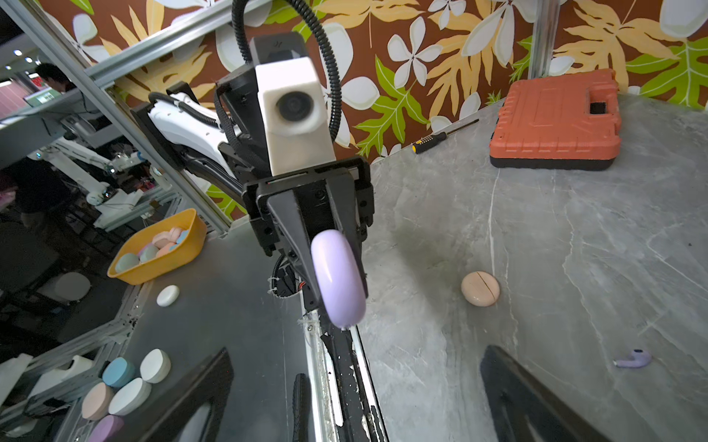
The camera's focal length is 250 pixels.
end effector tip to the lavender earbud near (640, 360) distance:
359 mm
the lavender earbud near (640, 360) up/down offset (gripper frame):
down by 153 mm
